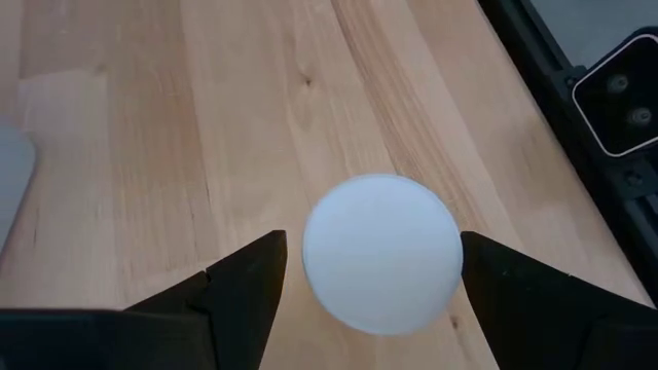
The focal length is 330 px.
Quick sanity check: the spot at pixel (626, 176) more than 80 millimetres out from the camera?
Yes
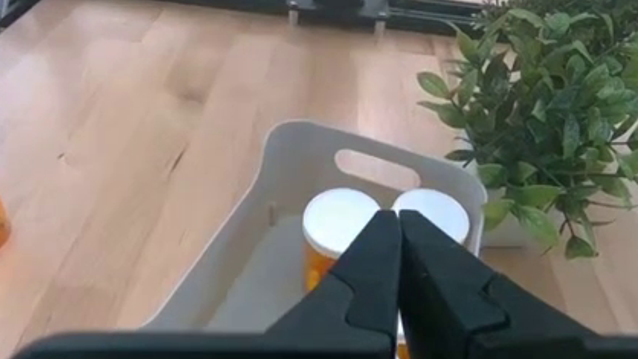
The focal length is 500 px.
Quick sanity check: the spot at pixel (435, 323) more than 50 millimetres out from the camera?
Yes
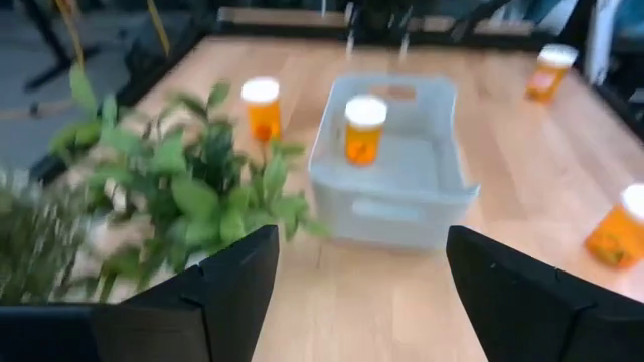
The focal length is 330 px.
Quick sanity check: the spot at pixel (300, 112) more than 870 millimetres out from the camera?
No
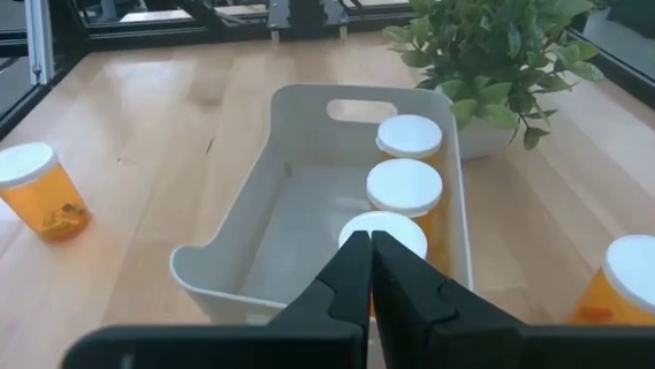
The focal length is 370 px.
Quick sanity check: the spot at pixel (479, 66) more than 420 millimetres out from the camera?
No
